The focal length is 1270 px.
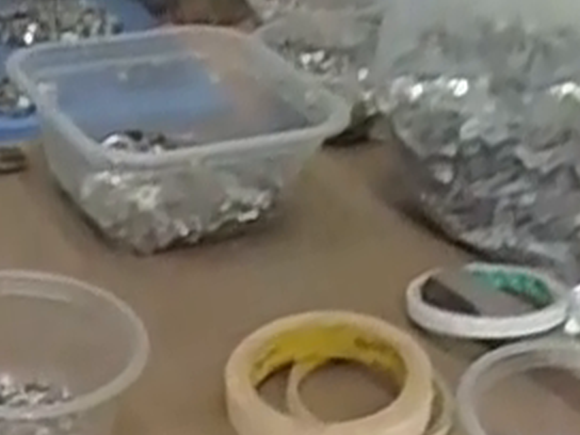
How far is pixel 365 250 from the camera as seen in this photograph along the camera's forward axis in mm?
801

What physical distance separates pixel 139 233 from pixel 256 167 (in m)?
0.079

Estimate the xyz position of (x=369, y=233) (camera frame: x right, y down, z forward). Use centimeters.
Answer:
(5.0, 1.0, 81.3)

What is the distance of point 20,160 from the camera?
0.828 m

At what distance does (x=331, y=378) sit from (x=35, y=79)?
0.320 m

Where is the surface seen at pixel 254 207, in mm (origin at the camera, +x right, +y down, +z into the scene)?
(-21, -6, 764)

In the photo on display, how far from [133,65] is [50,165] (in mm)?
88

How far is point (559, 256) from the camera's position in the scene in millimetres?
770

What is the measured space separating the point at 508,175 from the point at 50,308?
0.300 metres

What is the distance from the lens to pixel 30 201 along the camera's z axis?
0.806 meters

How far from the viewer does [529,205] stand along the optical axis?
76.4 cm

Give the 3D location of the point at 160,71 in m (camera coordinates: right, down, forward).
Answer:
(-0.088, -0.099, 0.869)

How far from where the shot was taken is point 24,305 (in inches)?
23.27

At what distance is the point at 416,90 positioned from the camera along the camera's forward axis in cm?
77.4

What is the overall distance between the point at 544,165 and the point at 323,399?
212 mm

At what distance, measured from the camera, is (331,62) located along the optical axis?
3.070 ft

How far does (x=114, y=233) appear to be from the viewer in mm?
736
